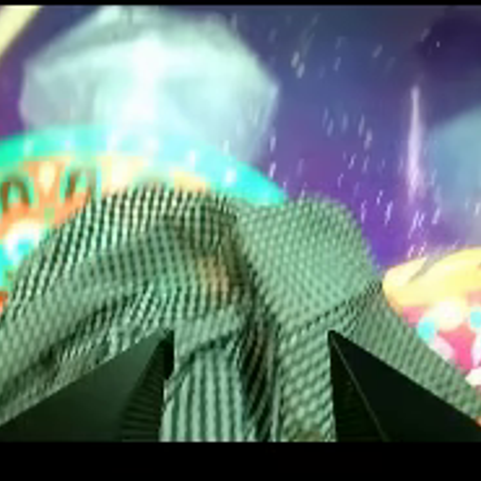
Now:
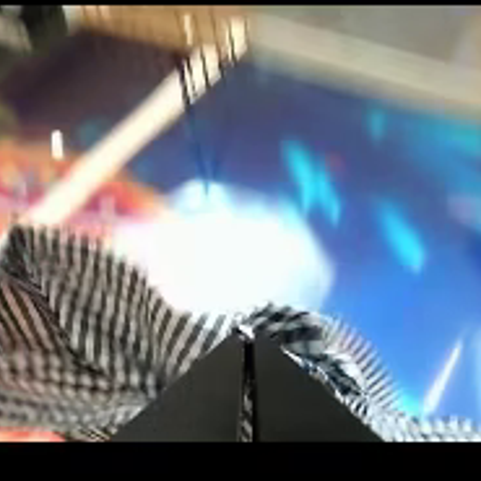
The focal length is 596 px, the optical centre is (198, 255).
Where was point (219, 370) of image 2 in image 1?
on the gripper
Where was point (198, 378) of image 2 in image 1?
on the gripper
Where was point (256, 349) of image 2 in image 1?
on the gripper
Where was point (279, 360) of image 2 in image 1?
on the gripper
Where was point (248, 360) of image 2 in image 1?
on the gripper
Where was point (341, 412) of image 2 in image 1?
on the gripper
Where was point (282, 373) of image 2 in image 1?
on the gripper
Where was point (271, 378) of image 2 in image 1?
on the gripper
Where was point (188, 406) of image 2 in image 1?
on the gripper
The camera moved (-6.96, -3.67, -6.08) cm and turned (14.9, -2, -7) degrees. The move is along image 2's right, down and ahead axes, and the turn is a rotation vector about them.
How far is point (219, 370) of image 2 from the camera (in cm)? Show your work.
In image 1: it moves with the camera, so can't triangulate
Estimated depth ~ 13.4 cm
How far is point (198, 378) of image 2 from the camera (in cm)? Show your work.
In image 1: it moves with the camera, so can't triangulate
Estimated depth ~ 13.0 cm
